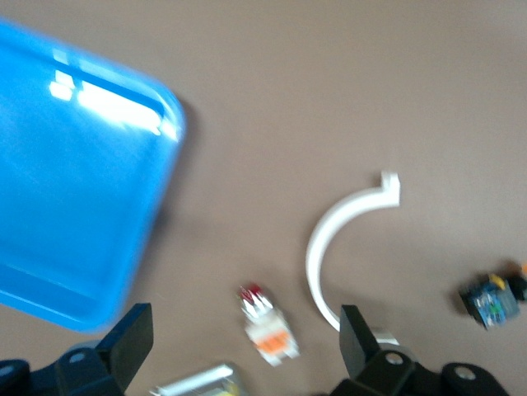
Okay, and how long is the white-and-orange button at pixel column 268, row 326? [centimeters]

8.2 cm

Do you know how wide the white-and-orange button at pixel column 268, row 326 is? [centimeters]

4.1 cm

